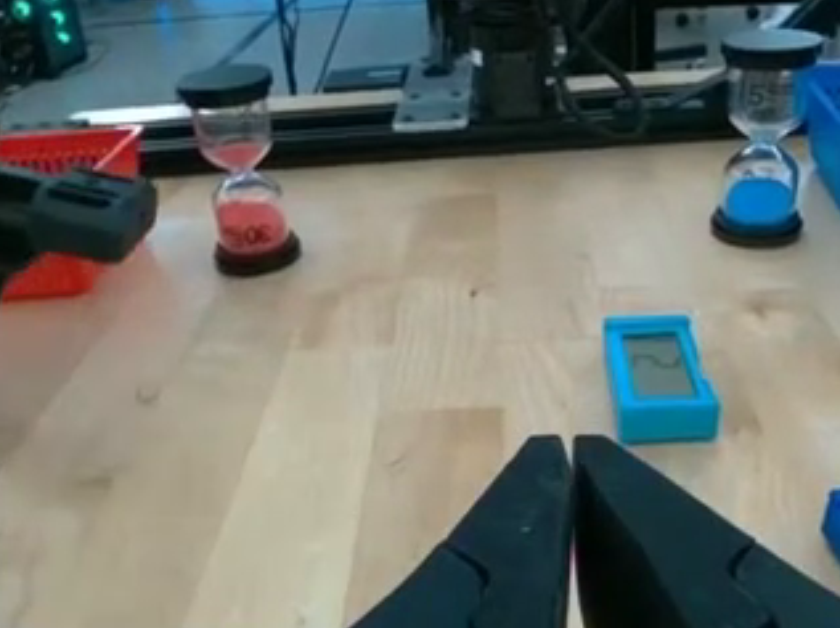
> Can you tell how far the blue clock at pixel (661,385) is from the camera?
Options: 145.2 cm | 67.7 cm | 31.6 cm | 311.5 cm
31.6 cm
> Planning a pinch grasp on the blue clock at pixel (661,385): how wide is it?
Options: 3.4 cm | 5.9 cm
3.4 cm
